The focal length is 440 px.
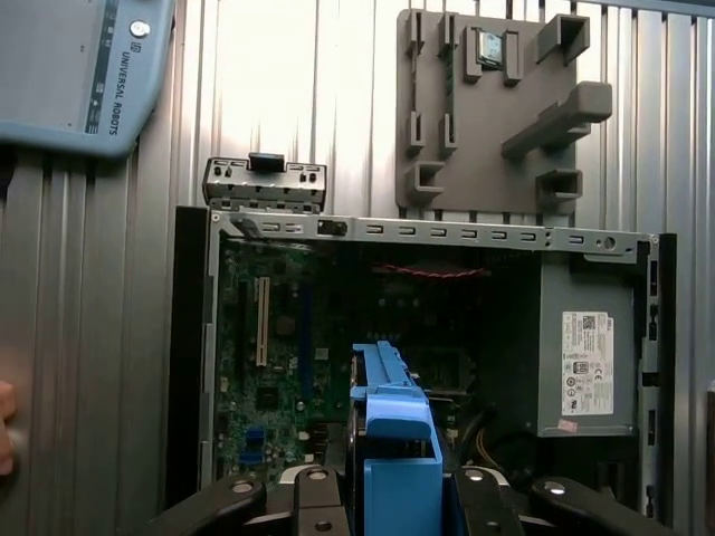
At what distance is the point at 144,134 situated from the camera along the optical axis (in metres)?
0.441

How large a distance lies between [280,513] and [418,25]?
48.8cm

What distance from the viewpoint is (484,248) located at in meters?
0.320

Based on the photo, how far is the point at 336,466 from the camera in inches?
4.97

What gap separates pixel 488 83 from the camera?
1.593 feet

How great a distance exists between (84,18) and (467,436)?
21.56 inches

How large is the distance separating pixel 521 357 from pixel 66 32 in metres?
0.494

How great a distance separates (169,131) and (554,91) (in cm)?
42.4

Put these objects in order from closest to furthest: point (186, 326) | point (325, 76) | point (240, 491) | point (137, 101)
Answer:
point (240, 491) → point (186, 326) → point (137, 101) → point (325, 76)

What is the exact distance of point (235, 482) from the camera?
103mm

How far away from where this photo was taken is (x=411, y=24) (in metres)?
0.455

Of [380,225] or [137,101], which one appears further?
[137,101]

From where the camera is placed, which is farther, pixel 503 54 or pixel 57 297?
pixel 503 54

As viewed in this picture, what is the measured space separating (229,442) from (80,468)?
14.9 centimetres

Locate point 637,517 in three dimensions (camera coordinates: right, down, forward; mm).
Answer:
(61, 53, 95)

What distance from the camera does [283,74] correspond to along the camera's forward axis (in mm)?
464

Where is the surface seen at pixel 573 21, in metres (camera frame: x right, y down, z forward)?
(0.229, -0.268, 0.463)

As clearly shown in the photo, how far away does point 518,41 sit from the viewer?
0.485m

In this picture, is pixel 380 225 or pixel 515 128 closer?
pixel 380 225

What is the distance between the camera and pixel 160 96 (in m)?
0.446

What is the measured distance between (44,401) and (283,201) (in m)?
0.319

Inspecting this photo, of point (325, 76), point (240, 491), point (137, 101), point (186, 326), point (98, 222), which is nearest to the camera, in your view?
point (240, 491)

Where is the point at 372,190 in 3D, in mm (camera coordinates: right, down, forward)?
(16, -89, 474)
